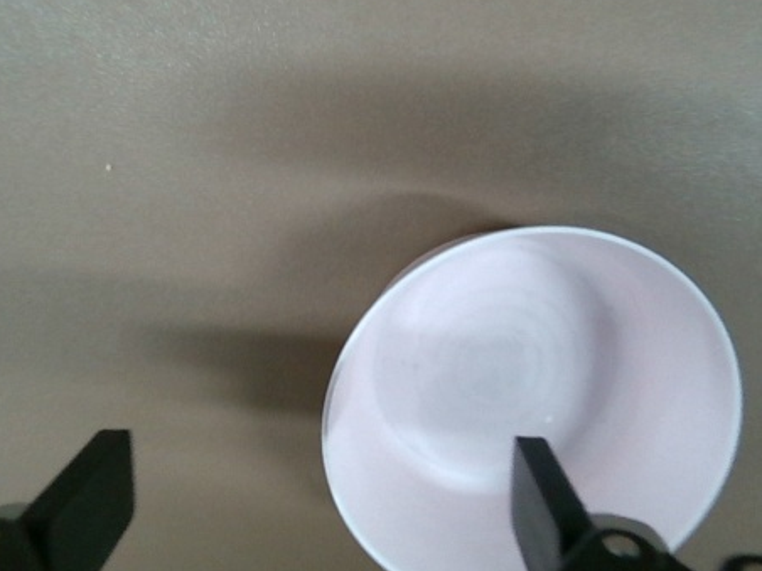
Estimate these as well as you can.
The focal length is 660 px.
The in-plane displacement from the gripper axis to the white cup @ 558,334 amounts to 72 mm to the right and 24 mm up.
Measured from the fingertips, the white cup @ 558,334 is 90 mm away.
